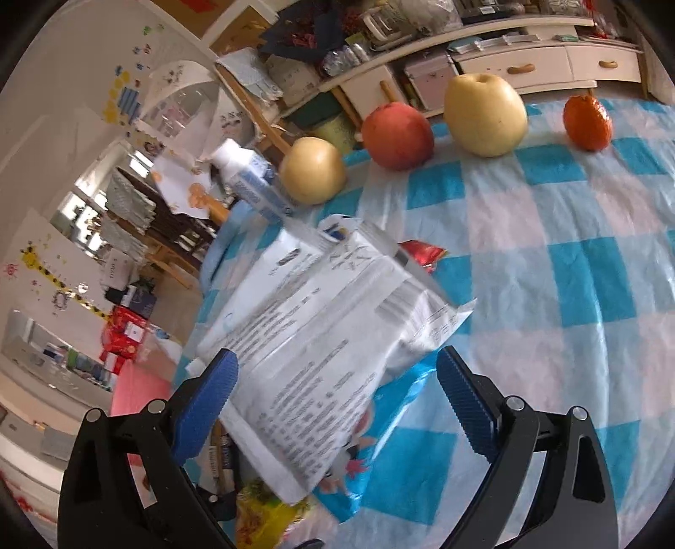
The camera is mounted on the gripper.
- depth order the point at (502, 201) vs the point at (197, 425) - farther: the point at (502, 201)
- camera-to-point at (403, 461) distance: 11.7 centimeters
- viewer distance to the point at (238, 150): 28.5 centimeters
